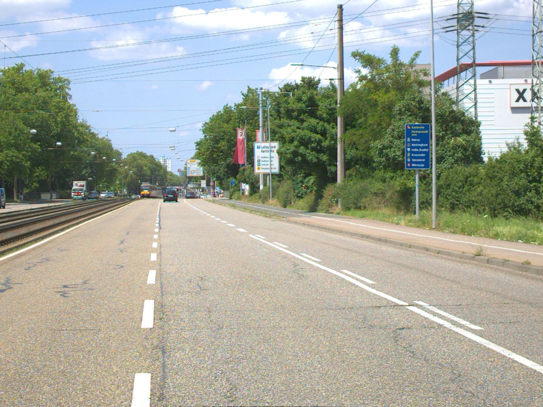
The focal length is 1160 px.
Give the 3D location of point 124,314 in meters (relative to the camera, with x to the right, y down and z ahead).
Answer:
(-1.75, 1.32, 13.85)

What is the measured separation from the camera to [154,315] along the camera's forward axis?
1389 centimetres

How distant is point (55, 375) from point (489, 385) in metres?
3.47

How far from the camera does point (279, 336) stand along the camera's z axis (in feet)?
39.3

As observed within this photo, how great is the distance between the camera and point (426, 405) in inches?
322

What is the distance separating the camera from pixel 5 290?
17304 mm

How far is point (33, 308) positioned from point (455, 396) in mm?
7529

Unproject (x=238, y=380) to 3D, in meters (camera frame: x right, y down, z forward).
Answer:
(-0.27, 1.41, 9.30)

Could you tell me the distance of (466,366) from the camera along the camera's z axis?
9959mm

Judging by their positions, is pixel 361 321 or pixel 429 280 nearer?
pixel 361 321

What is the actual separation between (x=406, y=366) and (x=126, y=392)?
8.74ft

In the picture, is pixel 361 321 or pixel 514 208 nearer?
pixel 361 321

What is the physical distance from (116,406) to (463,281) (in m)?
11.5

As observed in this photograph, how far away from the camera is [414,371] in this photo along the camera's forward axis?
31.9ft

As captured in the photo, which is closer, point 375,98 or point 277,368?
point 277,368

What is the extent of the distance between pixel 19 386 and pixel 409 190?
45.9 metres

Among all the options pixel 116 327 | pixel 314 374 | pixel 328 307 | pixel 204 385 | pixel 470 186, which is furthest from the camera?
pixel 470 186

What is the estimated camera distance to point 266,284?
1824 cm

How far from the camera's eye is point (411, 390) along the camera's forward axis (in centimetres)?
887

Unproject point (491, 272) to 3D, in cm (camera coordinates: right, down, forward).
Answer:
(389, 121, 2060)

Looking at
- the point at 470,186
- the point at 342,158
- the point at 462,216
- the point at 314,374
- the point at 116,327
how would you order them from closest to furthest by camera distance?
the point at 314,374, the point at 116,327, the point at 462,216, the point at 470,186, the point at 342,158

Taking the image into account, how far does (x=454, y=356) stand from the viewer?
10520 mm

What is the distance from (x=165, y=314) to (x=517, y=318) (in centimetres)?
415
